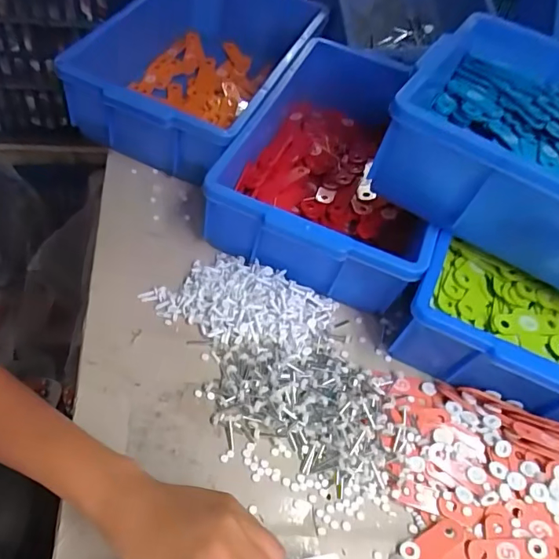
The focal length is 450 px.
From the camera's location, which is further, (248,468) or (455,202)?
(455,202)

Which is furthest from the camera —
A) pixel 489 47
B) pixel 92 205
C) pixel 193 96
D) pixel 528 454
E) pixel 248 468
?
pixel 92 205

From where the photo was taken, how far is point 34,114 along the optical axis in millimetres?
992

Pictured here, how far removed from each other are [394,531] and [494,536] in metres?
0.082

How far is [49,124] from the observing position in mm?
1014

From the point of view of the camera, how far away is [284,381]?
446mm

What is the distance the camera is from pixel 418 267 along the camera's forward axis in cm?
47.0

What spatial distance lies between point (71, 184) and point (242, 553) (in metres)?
0.968

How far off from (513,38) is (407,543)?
0.562 meters

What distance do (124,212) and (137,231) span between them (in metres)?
0.036

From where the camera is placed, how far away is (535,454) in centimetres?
45.1

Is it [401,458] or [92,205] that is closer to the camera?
[401,458]

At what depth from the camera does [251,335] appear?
484 mm

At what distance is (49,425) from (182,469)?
128mm

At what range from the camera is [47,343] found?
3.787 feet

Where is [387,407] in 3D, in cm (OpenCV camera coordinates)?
(10.4, 13.0, 45.5)

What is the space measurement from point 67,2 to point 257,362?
79.4 centimetres

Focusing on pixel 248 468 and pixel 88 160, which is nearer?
pixel 248 468

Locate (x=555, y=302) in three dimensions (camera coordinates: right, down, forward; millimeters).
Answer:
(276, 30, 512)

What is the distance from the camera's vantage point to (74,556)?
0.323 meters

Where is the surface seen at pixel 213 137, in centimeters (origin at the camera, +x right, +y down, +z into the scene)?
(-8.1, -15.7, 54.1)

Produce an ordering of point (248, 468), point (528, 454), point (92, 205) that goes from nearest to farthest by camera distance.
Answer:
point (248, 468)
point (528, 454)
point (92, 205)

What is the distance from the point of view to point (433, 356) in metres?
0.494
